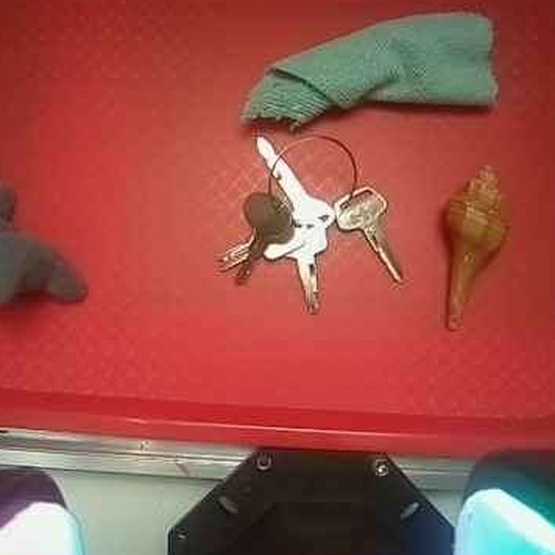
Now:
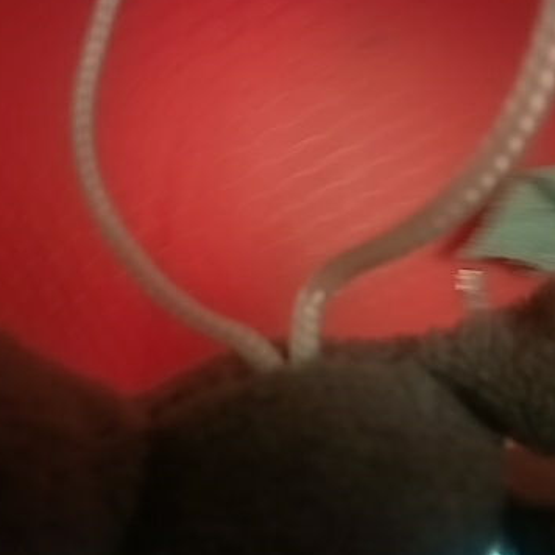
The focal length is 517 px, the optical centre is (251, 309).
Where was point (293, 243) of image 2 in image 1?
[153, 156]
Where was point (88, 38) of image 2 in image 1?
[16, 76]
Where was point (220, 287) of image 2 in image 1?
[115, 192]
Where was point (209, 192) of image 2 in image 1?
[97, 139]
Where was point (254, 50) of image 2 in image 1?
[107, 58]
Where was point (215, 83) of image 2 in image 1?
[89, 80]
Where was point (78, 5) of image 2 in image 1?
[9, 61]
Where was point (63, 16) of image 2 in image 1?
[1, 69]
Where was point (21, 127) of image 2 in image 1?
out of view
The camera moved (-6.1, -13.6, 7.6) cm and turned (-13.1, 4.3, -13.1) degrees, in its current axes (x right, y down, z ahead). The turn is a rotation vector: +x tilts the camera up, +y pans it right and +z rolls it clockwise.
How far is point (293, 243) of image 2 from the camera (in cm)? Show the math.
In image 1: (153, 156)
Lens distortion: small
Corrected for the turn = (153, 156) rotated by (13.1, -4.3, 13.1) degrees = (156, -14)
Shift in y = -14 - 243 = -257 px
Pixels from centre = -14 - 309 = -323 px
Depth = (focal length · move down - pixels from centre · move ahead) / shift = (517 · (-13.6) - (-323) · 7.6) / (-257) = (-7031.2 - (-2454.8)) / (-257) = -4576.4 / (-257) = 17.8 cm
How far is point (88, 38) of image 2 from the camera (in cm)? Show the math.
In image 1: (16, 76)
Lens distortion: too large to triangulate
Depth by eye ≈ 16.2 cm
